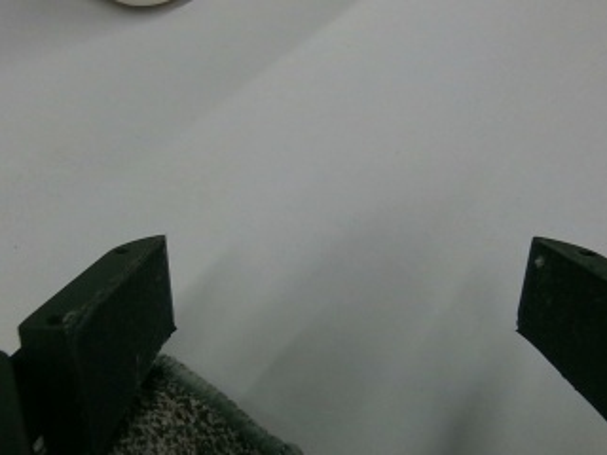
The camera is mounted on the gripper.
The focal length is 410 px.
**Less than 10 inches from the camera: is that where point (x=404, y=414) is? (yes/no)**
yes

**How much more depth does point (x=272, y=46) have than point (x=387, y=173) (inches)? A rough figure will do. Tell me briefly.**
It's 2 inches deeper.

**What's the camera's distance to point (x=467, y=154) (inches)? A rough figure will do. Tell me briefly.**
Depth: 6 inches.

